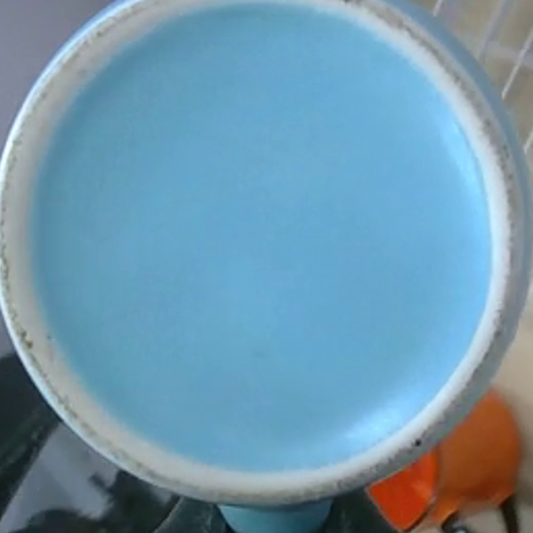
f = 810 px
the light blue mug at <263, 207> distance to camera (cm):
9
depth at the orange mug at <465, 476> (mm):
413
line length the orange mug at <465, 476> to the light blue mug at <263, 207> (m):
0.35
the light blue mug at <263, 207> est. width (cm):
6
